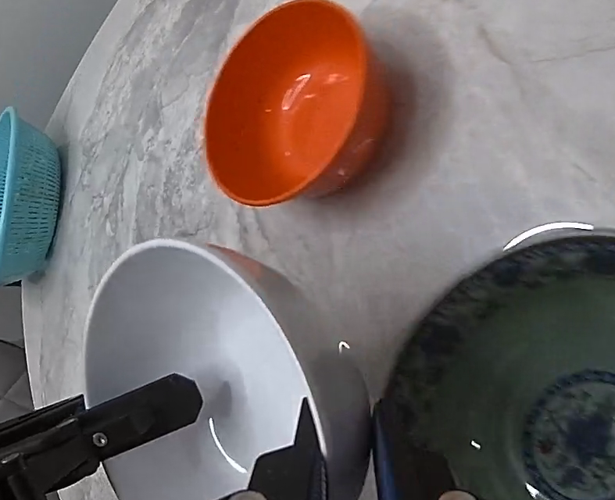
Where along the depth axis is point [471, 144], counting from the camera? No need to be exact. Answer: Maybe 21 centimeters.
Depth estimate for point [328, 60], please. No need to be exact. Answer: 25 centimeters or so.
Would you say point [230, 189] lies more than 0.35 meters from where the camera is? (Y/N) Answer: N
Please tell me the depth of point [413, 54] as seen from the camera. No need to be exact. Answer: Around 23 centimeters.
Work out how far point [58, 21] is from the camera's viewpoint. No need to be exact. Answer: It's roughly 84 centimeters from the lens.
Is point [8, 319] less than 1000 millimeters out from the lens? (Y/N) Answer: N
